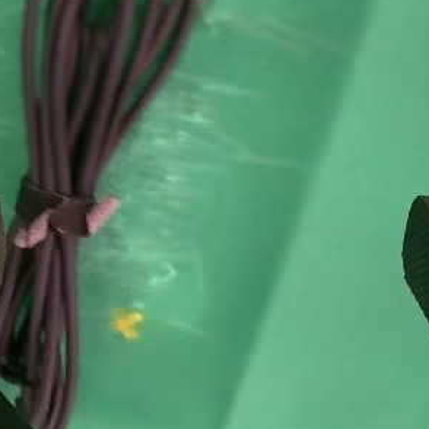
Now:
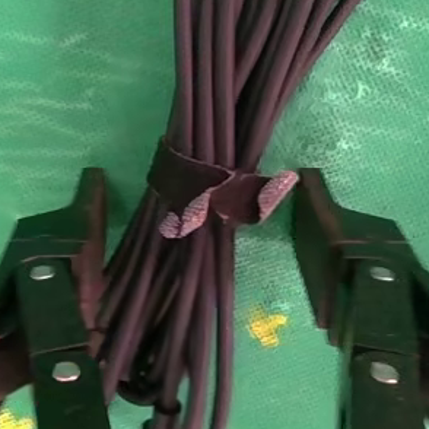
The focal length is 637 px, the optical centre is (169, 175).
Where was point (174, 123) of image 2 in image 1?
[29, 164]
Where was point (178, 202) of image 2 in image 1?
[28, 221]
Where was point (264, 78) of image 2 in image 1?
[97, 129]
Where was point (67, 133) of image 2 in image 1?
out of view
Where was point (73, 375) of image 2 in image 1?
on the gripper
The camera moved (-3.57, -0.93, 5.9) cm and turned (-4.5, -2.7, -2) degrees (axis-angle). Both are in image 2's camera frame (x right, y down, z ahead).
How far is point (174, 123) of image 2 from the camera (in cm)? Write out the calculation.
Match in image 1: (29, 164)
Lens distortion: small
Without the rotation = (29, 164) rotated by (4.5, 2.7, 2) degrees = (61, 110)
Shift in x = 61 − 174 = -113 px
Pixels from centre = 61 − 169 = -108 px
Depth = (focal length × move right − pixels from centre × move ahead) / shift = (637 × (-3.57) − (-108) × 5.9) / (-113) = (-2274.09 − (-637.2)) / (-113) = -1636.89 / (-113) = 14.5 cm
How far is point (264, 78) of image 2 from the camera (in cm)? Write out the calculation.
Match in image 1: (97, 129)
Lens distortion: small
Without the rotation = (97, 129) rotated by (4.5, 2.7, 2) degrees = (129, 77)
Shift in x = 129 − 264 = -135 px
Pixels from centre = 129 − 169 = -40 px
Depth = (focal length × move right − pixels from centre × move ahead) / shift = (637 × (-3.57) − (-40) × 5.9) / (-135) = (-2274.09 − (-236)) / (-135) = -2038.09 / (-135) = 15.1 cm
